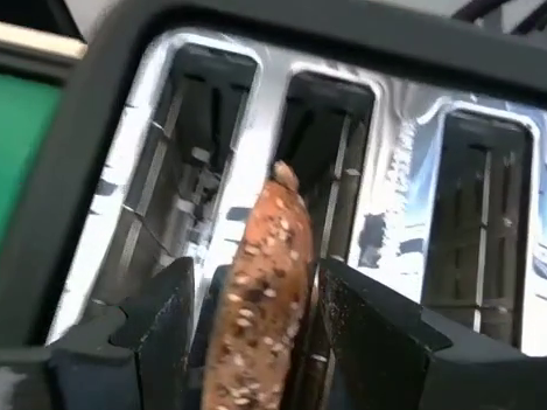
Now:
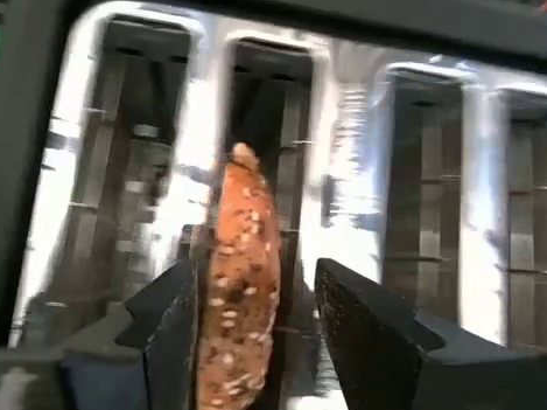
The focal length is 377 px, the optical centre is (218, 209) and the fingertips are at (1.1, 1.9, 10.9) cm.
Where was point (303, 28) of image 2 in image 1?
[360, 65]
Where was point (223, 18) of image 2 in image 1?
[284, 50]
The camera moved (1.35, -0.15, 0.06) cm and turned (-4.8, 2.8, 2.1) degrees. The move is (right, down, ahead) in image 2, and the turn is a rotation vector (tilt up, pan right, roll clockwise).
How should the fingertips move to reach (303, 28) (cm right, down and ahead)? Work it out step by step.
Match in image 1: (360, 65)
Lens distortion: small
With the camera's turn undone = (360, 65) rotated by (4.8, -2.8, -2.1) degrees = (338, 25)
Shift in x = 338 - 303 = 35 px
Pixels from centre = 338 - 218 = 120 px
Depth = (focal length * move right - pixels from centre * move ahead) / shift = (377 * 1.35 - 120 * 0.06) / 35 = (508.95 - 7.2) / 35 = 501.75 / 35 = 14.3 cm
Right of the camera = (x - centre x) * depth / focal length = (303 - 218) * 14.3 / 377 = 3.2 cm
Down from the camera = (y - centre y) * depth / focal length = (28 - 209) * 14.3 / 377 = -6.9 cm
Offset = (right, down, depth) - fingertips = (3.2, -6.9, 14.3) - (1.1, 1.9, 10.9) = (2.1, -8.8, 3.4) cm
Is that point where the fingertips would close? no
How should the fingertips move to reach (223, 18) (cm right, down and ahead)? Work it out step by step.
Match in image 1: (284, 50)
Lens distortion: small
With the camera's turn undone = (284, 50) rotated by (4.8, -2.8, -2.1) degrees = (261, 11)
Shift in x = 261 - 223 = 38 px
Pixels from centre = 261 - 218 = 43 px
Depth = (focal length * move right - pixels from centre * move ahead) / shift = (377 * 1.35 - 43 * 0.06) / 38 = (508.95 - 2.58) / 38 = 506.37 / 38 = 13.3 cm
Right of the camera = (x - centre x) * depth / focal length = (223 - 218) * 13.3 / 377 = 0.2 cm
Down from the camera = (y - centre y) * depth / focal length = (18 - 209) * 13.3 / 377 = -6.7 cm
Offset = (right, down, depth) - fingertips = (0.2, -6.7, 13.3) - (1.1, 1.9, 10.9) = (-0.9, -8.6, 2.4) cm
Is that point where the fingertips would close? no
